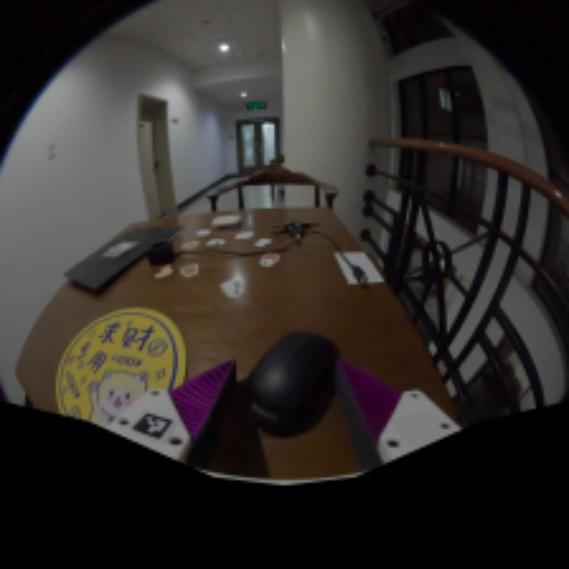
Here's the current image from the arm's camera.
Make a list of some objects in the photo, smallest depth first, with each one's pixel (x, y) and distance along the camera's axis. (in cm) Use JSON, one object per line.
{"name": "small sticker", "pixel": [232, 288], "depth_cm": 31.8}
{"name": "black cable", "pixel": [359, 275], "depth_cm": 32.7}
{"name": "white paper card", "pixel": [361, 260], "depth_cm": 38.0}
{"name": "small sticker", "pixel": [270, 260], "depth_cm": 38.5}
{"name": "black laptop", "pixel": [118, 255], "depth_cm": 40.8}
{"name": "white paper card", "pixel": [118, 250], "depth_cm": 43.5}
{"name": "wooden chair", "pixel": [273, 176], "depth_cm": 124.4}

